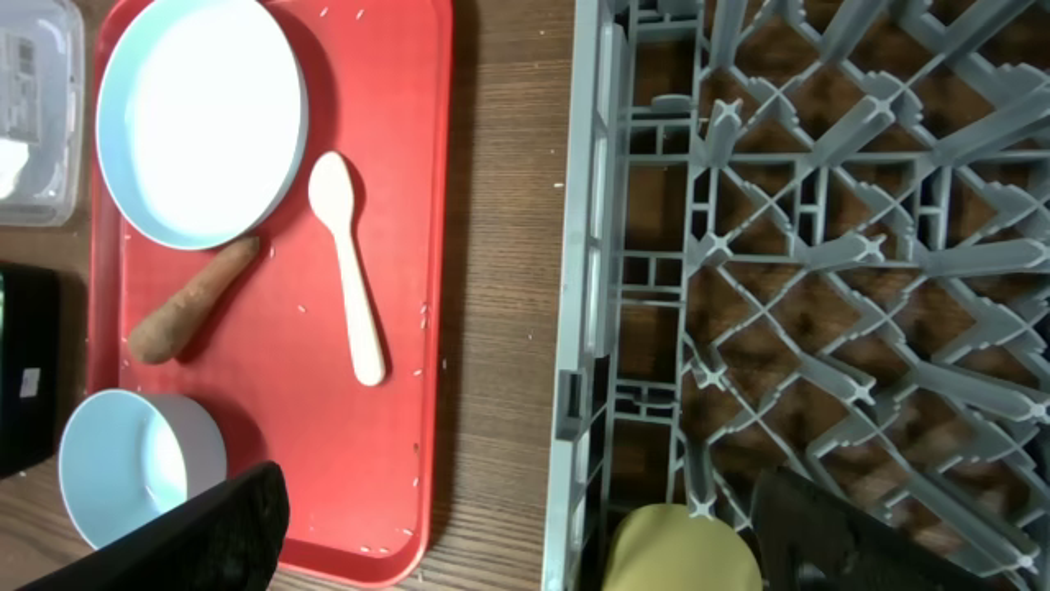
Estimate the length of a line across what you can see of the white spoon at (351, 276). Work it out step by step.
True size ≈ 15.7 cm
Edges: (322, 157), (378, 383)
Apparent size = sqrt((378 - 322)^2 + (383 - 157)^2) = 233 px
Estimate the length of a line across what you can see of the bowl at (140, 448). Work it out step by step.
True size ≈ 12.4 cm
Edges: (61, 492), (206, 410)
Apparent size = sqrt((206 - 61)^2 + (492 - 410)^2) = 167 px
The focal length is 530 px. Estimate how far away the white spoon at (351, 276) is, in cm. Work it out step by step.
Depth = focal length * true size / apparent size = 530 * 15.7 / 233 = 35.7 cm
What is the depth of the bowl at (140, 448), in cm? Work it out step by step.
Depth = focal length * true size / apparent size = 530 * 12.4 / 167 = 39.4 cm
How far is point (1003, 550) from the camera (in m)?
0.191
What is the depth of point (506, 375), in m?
0.333
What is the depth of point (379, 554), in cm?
35.7
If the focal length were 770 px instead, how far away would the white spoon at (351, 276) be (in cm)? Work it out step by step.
Depth = focal length * true size / apparent size = 770 * 15.7 / 233 = 51.9 cm
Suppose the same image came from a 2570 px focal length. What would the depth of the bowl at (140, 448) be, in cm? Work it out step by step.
Depth = focal length * true size / apparent size = 2570 * 12.4 / 167 = 190.8 cm
